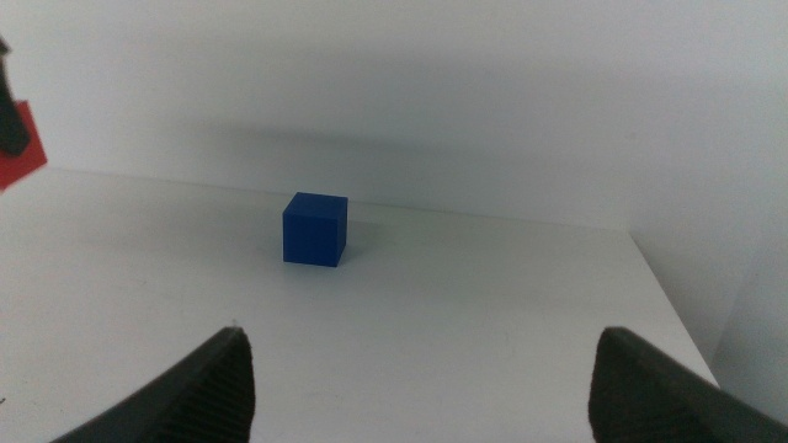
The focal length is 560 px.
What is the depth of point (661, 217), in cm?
63.4
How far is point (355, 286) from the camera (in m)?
0.491
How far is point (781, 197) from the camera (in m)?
0.608
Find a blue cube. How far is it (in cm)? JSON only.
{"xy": [313, 230], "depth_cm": 49.9}
